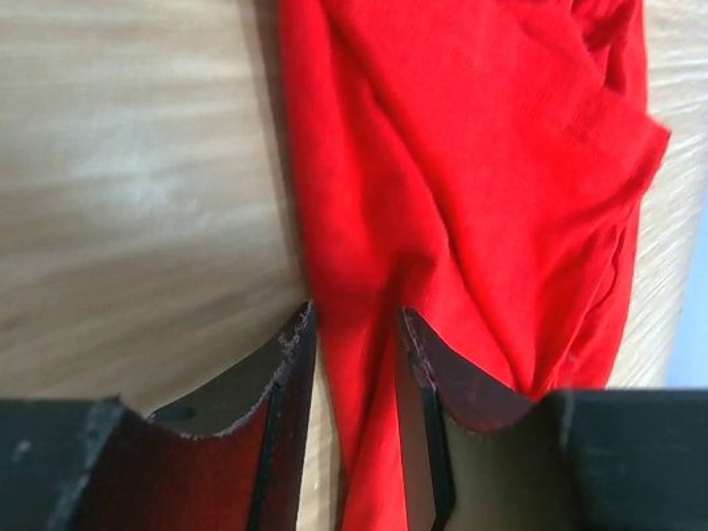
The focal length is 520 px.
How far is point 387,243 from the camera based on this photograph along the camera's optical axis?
0.15m

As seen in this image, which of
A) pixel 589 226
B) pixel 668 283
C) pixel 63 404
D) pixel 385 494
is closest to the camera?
pixel 63 404

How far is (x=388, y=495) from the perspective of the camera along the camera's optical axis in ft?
0.59

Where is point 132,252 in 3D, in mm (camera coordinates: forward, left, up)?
(110, 47, 3)

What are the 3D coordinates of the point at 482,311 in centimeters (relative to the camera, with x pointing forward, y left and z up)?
(20.1, -5.0, -1.8)

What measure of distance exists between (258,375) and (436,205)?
92mm

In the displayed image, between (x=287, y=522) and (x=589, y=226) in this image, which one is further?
(x=589, y=226)

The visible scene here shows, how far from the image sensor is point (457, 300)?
18.7 centimetres

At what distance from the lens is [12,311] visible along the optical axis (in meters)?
0.10

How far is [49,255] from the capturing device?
0.10 m

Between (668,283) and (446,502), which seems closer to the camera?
(446,502)

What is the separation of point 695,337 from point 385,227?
57.8 centimetres

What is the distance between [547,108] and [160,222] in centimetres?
13.9

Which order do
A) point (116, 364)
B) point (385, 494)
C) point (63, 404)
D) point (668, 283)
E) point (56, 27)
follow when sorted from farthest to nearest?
point (668, 283) → point (385, 494) → point (116, 364) → point (56, 27) → point (63, 404)

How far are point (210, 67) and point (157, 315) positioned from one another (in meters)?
0.06

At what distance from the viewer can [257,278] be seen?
0.442 ft

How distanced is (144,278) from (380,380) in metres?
0.09

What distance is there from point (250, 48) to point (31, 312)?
0.234 ft

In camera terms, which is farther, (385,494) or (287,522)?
(385,494)

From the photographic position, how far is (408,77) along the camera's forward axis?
0.14 metres

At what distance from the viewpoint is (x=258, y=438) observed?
0.223ft

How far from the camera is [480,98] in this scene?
0.536 ft

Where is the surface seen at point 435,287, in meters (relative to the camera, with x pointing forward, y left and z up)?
(0.163, -0.025, -0.007)
